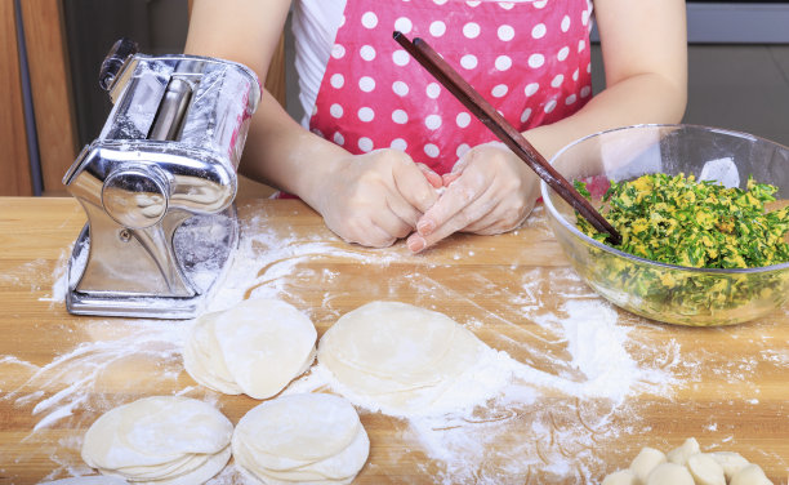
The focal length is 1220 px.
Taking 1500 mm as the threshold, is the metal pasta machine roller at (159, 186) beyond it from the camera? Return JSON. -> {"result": false}
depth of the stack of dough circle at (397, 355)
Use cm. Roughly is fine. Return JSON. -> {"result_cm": 79}
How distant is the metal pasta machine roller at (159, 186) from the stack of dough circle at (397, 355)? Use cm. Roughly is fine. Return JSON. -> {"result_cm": 19}
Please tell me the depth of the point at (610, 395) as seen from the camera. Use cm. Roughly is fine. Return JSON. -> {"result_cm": 77}
